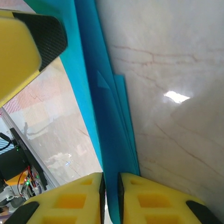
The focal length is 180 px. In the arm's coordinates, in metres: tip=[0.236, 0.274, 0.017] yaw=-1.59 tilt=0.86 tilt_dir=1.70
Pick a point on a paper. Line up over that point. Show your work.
Paper: at (101, 121)
Where the gripper would land: (111, 181)
Offset right in the image ≈ -0.007 m
Offset up in the image ≈ 0.033 m
Image right, in the arm's axes = (cos(yaw), sin(yaw)) = (cos(-1.59), sin(-1.59)) = (-0.019, -1.000)
Image up, in the arm's axes = (-sin(yaw), cos(yaw)) = (1.000, -0.019)
Move = offset right * image right + offset up * image up = -0.007 * (-0.019, -1.000) + 0.033 * (1.000, -0.019) = (0.033, 0.006) m
New position = tip + move = (0.236, 0.274) + (0.033, 0.006) = (0.269, 0.280) m
Distance to move = sqrt(0.033^2 + 0.006^2) = 0.034 m
Already lined up (within 0.02 m)? 0.034 >= 0.02, so no
